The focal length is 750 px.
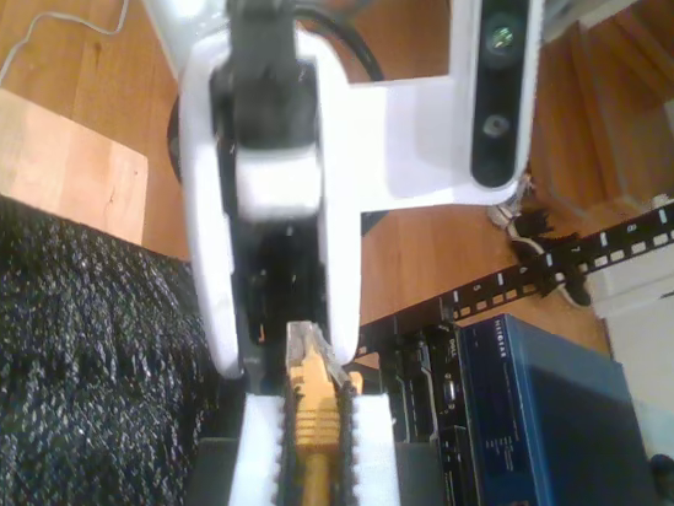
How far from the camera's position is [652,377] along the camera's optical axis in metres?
2.685

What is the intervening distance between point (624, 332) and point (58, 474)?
8.615 feet

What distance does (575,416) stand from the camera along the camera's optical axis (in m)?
0.600

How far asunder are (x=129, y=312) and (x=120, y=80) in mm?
1337

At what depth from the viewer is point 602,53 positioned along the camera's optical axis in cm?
353.3

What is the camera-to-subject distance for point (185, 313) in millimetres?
627

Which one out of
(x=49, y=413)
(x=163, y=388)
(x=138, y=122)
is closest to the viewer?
(x=49, y=413)

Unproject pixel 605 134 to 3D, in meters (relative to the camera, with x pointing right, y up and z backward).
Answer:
(1.148, 0.507, -3.235)

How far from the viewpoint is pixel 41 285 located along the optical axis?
54.5 centimetres

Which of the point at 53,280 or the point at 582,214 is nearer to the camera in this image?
the point at 53,280

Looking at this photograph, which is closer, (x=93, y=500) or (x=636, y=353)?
(x=93, y=500)

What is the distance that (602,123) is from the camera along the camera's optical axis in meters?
3.258

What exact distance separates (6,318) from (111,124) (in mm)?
1285

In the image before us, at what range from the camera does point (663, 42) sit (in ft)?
12.230

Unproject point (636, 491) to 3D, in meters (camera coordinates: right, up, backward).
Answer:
(0.252, -0.201, -0.639)

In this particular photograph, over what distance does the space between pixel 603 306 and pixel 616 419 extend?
7.819 ft

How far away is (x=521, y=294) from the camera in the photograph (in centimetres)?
58.4
